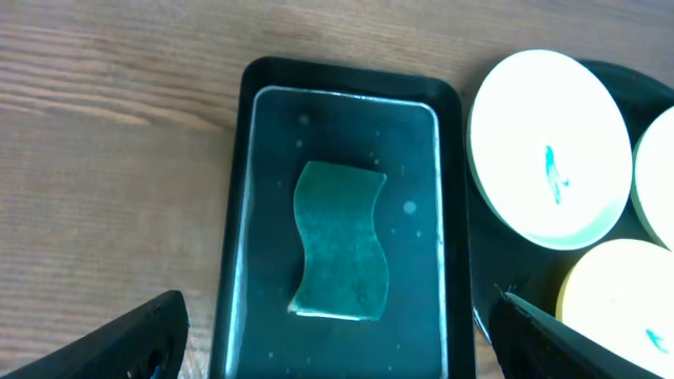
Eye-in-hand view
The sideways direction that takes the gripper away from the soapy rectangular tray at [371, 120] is left.
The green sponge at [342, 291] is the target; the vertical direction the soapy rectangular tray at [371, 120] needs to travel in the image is down.
